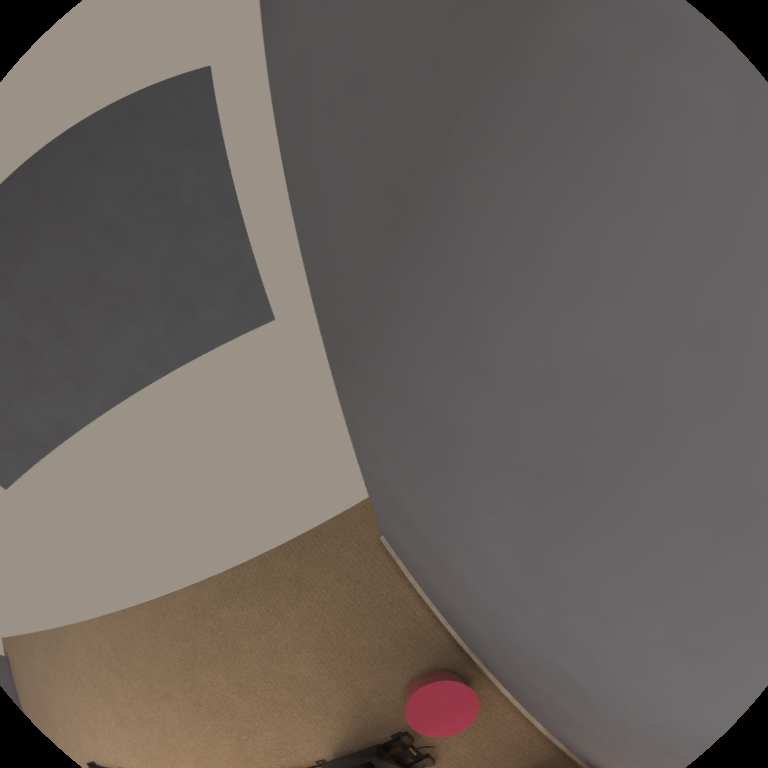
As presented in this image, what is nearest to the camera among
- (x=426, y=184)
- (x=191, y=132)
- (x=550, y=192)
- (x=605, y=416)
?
(x=550, y=192)

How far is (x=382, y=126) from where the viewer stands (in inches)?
4.56

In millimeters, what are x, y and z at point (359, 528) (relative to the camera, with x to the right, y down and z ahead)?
(-141, 829, 1547)

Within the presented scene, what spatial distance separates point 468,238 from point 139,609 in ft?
8.205

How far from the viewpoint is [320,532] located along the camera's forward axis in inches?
60.47

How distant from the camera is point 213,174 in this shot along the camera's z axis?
1.719 m

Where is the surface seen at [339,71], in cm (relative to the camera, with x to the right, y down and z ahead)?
(-2.8, -19.6, 10.8)

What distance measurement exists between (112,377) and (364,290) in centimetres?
340.5

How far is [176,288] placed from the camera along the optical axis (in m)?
2.150

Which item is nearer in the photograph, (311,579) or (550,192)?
(550,192)

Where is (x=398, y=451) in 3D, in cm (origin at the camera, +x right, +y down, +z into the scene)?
(1.9, 8.8, 37.5)

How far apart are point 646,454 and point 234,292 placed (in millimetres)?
3063

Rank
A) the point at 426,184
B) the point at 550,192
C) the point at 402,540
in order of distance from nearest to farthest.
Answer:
the point at 550,192, the point at 426,184, the point at 402,540

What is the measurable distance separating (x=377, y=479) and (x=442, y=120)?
2.107 ft

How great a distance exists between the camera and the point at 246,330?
9.437ft

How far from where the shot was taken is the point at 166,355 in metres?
2.454

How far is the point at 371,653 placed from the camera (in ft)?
3.456

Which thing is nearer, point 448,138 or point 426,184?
point 448,138

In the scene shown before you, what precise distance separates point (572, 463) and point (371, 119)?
0.691ft

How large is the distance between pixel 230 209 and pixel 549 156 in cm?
280.3

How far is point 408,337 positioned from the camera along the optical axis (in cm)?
21.1

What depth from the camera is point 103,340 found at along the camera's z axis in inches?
74.87

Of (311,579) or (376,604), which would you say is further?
(311,579)
